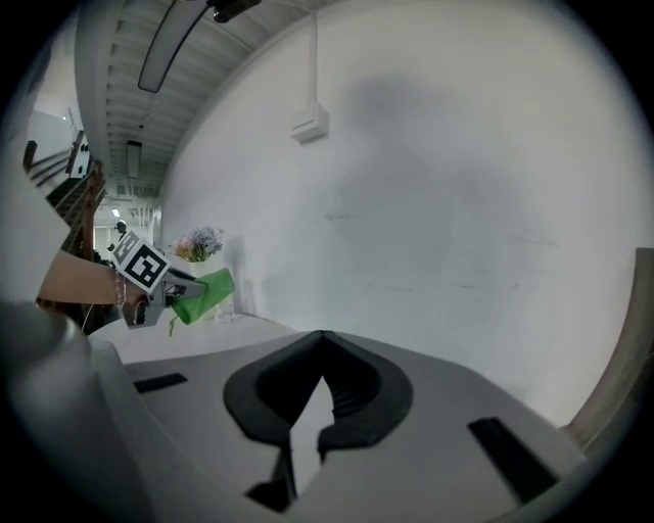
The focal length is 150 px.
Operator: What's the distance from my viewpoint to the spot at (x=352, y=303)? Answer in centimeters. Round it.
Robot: 33 cm
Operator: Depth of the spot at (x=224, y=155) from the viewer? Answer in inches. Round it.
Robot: 23 in
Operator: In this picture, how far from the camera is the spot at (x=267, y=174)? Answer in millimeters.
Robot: 445 mm
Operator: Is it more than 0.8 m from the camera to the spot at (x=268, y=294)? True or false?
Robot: false
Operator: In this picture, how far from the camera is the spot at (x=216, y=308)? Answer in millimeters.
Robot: 416 mm
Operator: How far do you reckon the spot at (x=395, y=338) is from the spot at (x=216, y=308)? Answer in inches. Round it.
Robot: 20 in
